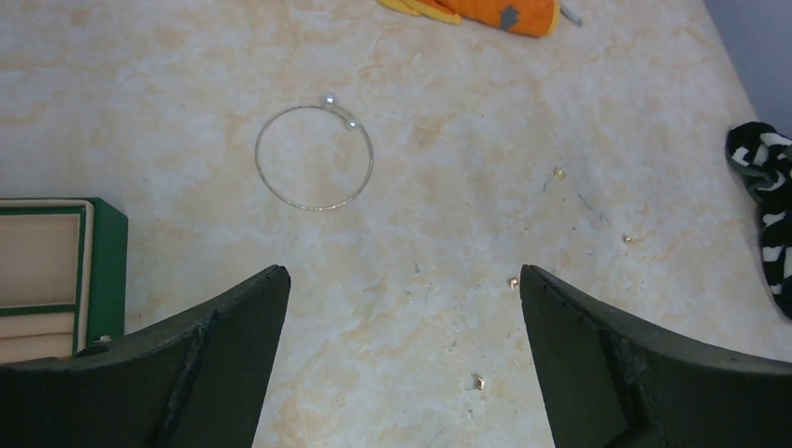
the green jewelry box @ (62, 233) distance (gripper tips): 26.7 centimeters
